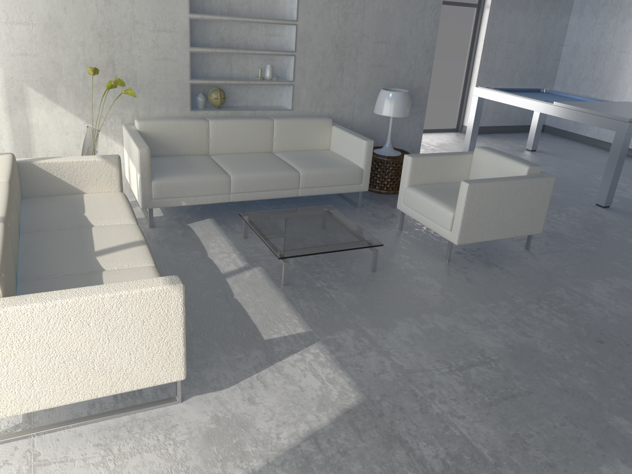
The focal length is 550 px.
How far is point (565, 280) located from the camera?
369 cm

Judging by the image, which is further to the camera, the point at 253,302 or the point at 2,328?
the point at 253,302

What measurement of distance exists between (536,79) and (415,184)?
5197mm

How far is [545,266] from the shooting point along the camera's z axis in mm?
3883

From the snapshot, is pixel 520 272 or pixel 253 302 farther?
pixel 520 272

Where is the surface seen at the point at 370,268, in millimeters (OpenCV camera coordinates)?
(359, 207, 3642)

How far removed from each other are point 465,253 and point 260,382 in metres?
2.09

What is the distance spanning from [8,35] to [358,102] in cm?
293

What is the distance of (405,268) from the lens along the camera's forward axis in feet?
12.1

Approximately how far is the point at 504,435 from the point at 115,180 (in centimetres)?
272

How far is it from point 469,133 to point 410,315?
4.31 meters

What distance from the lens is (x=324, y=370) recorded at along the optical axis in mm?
2584

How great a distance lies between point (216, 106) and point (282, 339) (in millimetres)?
2675

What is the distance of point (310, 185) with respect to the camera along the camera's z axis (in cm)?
440

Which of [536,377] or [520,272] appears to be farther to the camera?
[520,272]

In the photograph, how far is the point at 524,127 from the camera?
8.51 m

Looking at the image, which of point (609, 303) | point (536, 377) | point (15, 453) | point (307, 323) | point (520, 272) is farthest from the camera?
point (520, 272)

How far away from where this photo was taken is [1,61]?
3903mm

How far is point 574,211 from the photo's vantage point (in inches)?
200

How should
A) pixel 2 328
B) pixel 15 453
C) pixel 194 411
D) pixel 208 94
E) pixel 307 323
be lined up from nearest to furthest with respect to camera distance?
pixel 2 328, pixel 15 453, pixel 194 411, pixel 307 323, pixel 208 94

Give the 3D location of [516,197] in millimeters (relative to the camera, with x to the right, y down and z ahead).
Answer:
(1379, -270, 3769)

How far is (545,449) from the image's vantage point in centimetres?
221

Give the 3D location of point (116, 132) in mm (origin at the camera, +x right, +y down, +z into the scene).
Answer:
(-1607, -845, 4419)
